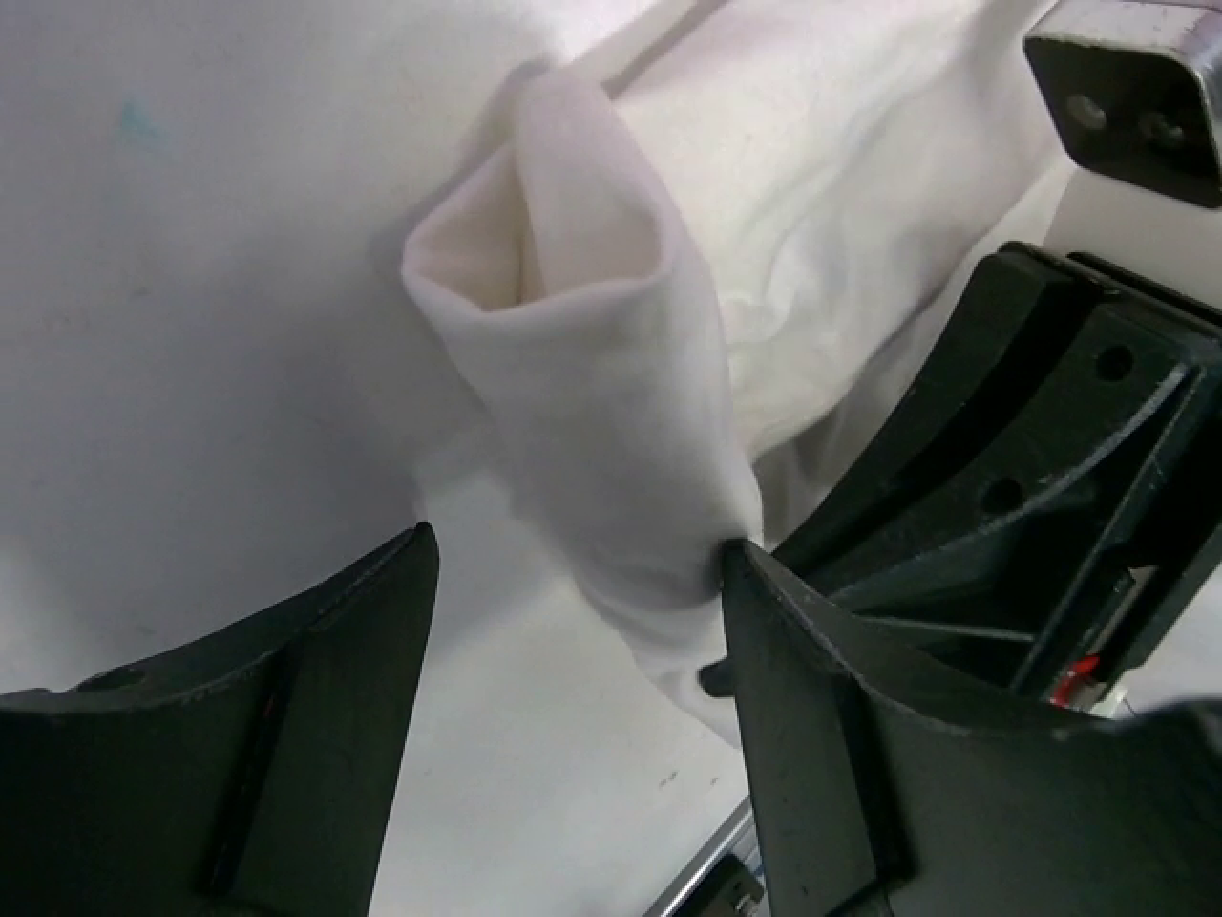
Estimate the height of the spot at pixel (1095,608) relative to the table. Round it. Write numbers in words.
Ten centimetres

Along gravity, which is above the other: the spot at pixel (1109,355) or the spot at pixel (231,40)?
The spot at pixel (1109,355)

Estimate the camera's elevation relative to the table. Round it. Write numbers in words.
Twelve centimetres

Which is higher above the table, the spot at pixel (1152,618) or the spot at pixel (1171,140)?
The spot at pixel (1152,618)

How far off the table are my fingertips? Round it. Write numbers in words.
Three centimetres

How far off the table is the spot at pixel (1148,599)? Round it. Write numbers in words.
Ten centimetres

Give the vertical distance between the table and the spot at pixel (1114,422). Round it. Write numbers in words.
Nine centimetres

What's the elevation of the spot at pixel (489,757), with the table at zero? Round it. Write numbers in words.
Zero centimetres

